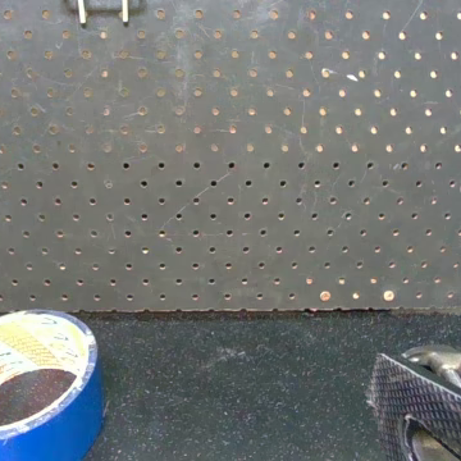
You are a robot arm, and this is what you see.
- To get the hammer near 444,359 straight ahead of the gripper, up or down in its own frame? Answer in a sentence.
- In the gripper's own frame, pointing straight at the hammer near 444,359 requires the gripper to move down.
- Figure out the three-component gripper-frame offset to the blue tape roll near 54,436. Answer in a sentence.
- Along the gripper's own axes, the blue tape roll near 54,436 is offset from the fingertips by 0.061 meters to the left, 0.115 meters down and 0.063 meters forward.
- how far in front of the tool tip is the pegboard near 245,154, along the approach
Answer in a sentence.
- The pegboard near 245,154 lies ahead of the gripper tips, along the gripper axis, by 0.220 meters.
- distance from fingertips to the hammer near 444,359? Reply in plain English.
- Straight-line range from the fingertips to the hammer near 444,359: 0.255 meters.
